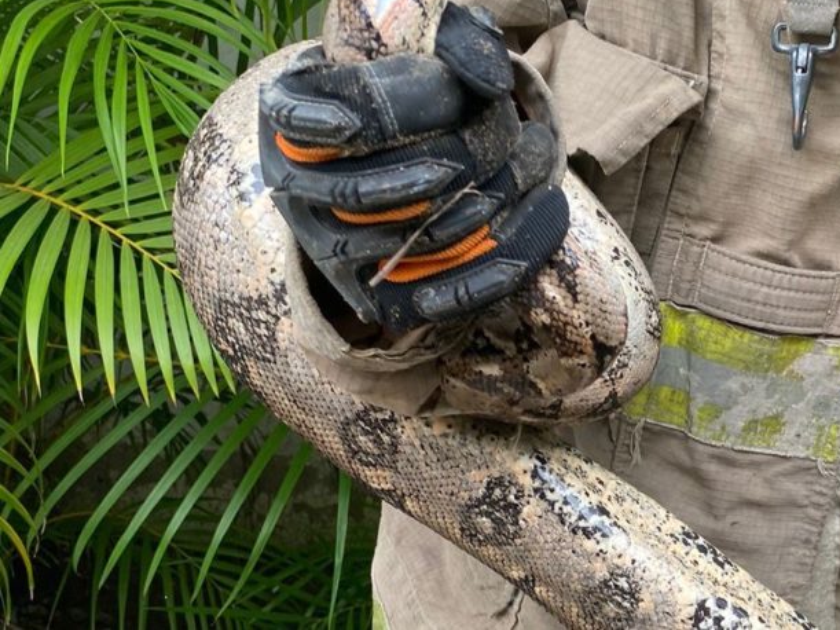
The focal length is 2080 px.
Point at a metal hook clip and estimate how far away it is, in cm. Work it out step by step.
Pixel: (800, 74)
Endpoints: (785, 22), (799, 149)
Span in the image = sqrt((799 - 785)^2 + (149 - 22)^2) = 128 px
True span ≈ 7.3 cm
Distance = focal length * true span / span in the image = 2080 * 7.3 / 128 = 118.6 cm
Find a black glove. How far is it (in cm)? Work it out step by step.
Pixel: (414, 175)
Endpoints: (282, 76), (538, 266)
Span in the image = sqrt((538 - 282)^2 + (266 - 76)^2) = 319 px
True span ≈ 14.2 cm
Distance = focal length * true span / span in the image = 2080 * 14.2 / 319 = 92.6 cm
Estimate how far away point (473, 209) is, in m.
0.933
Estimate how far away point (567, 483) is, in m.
1.171
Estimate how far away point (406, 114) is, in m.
0.898
